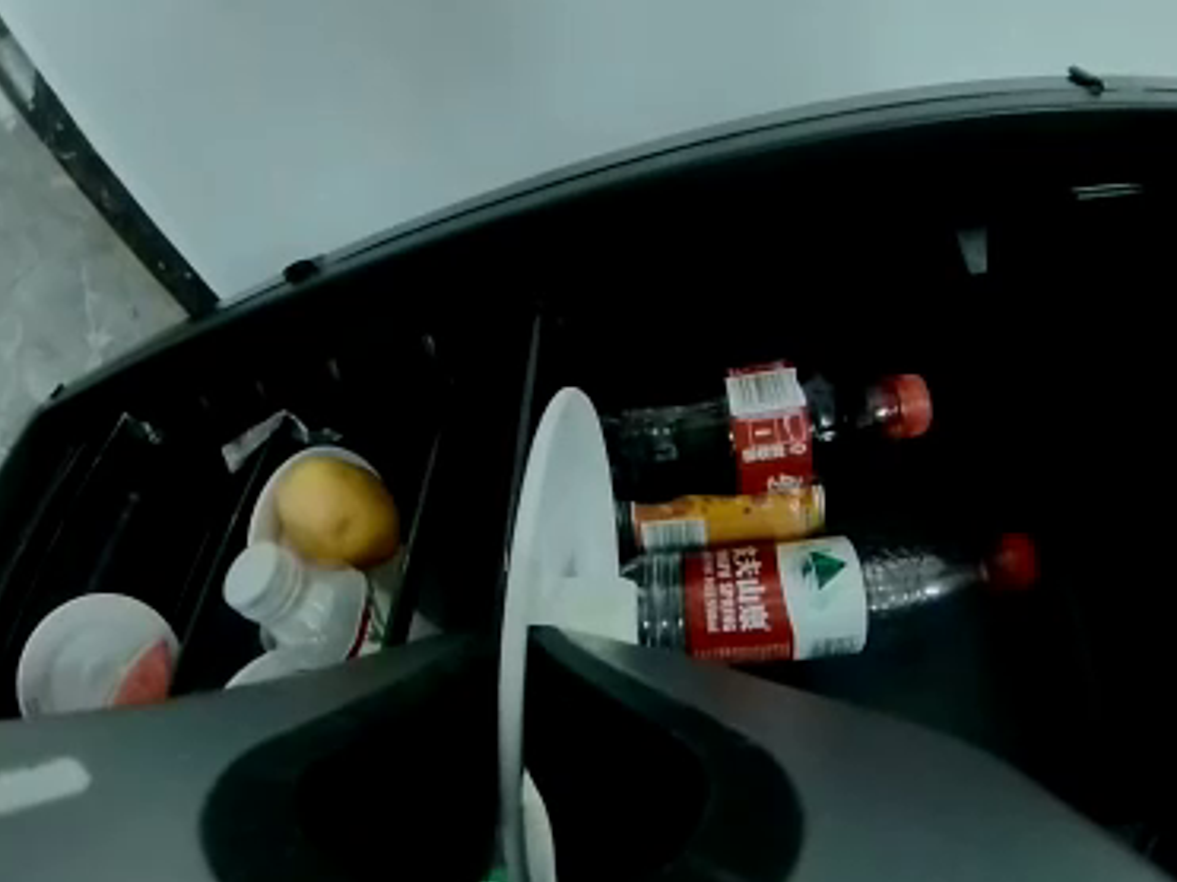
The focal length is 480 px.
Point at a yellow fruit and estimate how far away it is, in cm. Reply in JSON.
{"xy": [334, 506], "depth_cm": 26.6}
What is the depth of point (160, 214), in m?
0.547
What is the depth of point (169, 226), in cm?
56.2
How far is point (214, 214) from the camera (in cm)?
54.3
